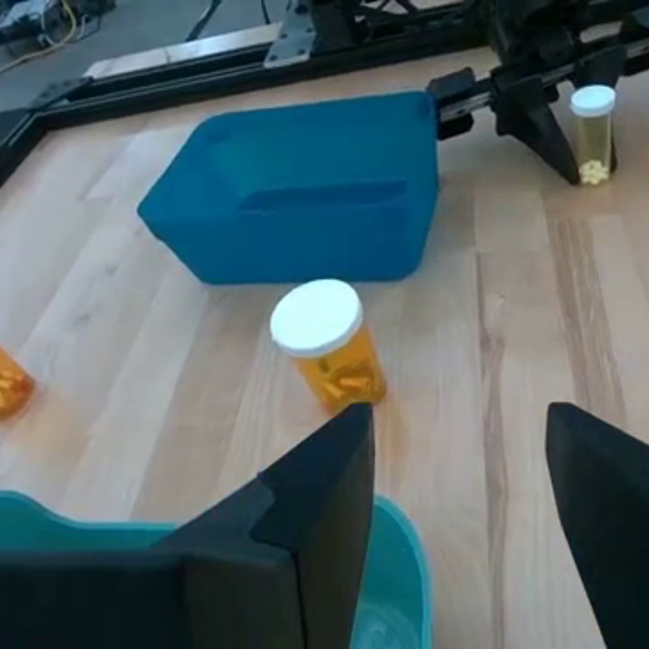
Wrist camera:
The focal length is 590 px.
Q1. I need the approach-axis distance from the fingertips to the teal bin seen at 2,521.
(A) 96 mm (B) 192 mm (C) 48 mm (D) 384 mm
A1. A

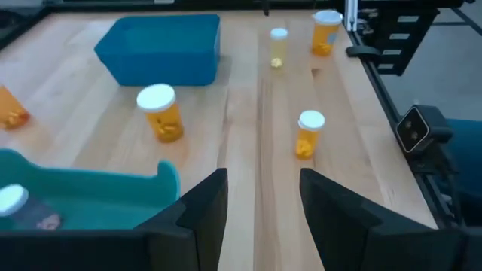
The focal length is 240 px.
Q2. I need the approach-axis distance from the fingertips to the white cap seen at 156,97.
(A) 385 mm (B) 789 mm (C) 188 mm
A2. C

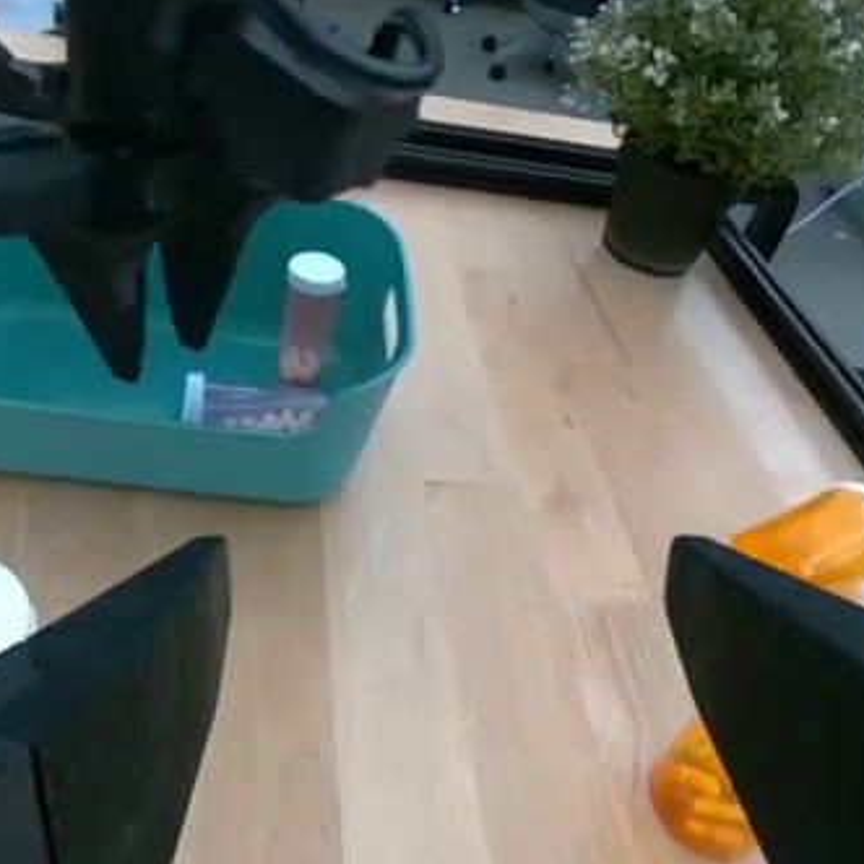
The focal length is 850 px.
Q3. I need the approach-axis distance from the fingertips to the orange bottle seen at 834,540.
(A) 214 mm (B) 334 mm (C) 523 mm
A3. A

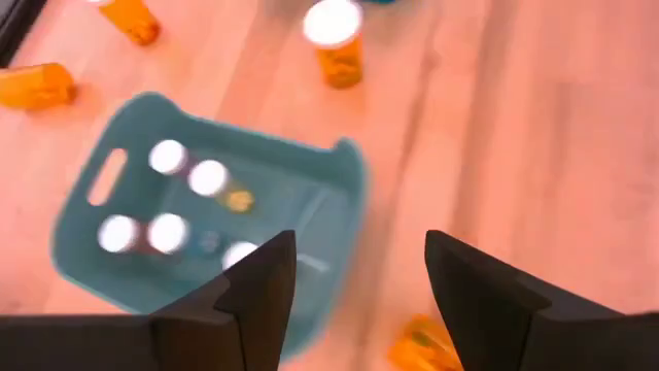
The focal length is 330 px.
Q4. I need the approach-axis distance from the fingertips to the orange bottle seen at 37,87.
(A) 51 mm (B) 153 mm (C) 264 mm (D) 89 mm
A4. C

